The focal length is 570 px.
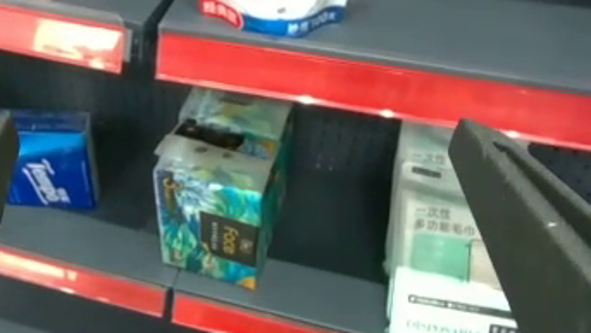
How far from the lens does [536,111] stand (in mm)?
457

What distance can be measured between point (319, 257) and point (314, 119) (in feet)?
0.69

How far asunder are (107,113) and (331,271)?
1.432ft

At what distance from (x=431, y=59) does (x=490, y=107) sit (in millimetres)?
57

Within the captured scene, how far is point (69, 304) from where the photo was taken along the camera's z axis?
1022 millimetres

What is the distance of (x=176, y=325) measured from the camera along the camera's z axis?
1035 mm

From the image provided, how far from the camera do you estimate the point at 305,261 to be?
2.552 feet

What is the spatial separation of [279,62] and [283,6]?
4.4 cm

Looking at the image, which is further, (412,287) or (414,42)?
(412,287)

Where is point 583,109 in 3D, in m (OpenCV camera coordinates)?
(0.207, -0.042, 0.455)

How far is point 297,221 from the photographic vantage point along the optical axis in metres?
0.83

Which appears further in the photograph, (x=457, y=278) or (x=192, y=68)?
(x=457, y=278)

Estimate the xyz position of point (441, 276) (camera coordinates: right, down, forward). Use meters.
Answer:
(0.171, 0.132, 0.717)

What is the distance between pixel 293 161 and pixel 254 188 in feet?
0.98

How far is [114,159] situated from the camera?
2.842ft

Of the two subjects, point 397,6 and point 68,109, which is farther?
point 68,109

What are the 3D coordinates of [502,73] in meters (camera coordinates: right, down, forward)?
(0.152, -0.070, 0.455)

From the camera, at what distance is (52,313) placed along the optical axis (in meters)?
1.00

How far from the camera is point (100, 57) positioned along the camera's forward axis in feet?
1.49

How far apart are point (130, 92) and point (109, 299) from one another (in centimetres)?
32.8

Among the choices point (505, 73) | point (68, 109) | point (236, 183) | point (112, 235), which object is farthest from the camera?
point (68, 109)

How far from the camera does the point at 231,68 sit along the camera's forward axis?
0.46m

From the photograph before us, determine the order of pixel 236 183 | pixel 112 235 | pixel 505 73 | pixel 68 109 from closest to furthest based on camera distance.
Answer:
pixel 505 73 → pixel 236 183 → pixel 112 235 → pixel 68 109
